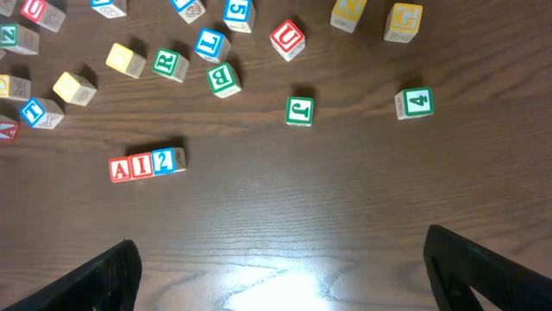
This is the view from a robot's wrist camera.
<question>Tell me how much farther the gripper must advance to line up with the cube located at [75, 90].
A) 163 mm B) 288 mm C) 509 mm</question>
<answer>B</answer>
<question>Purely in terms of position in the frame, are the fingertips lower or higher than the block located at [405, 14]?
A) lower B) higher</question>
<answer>A</answer>
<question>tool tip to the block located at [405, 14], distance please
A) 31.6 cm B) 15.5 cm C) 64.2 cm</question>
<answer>A</answer>
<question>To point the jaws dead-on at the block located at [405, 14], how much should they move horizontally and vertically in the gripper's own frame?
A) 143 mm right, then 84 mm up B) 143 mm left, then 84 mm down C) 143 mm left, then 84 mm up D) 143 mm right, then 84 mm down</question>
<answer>A</answer>
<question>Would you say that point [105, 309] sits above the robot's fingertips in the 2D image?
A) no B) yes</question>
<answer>A</answer>
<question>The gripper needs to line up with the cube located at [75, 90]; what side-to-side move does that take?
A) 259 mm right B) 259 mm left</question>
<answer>B</answer>
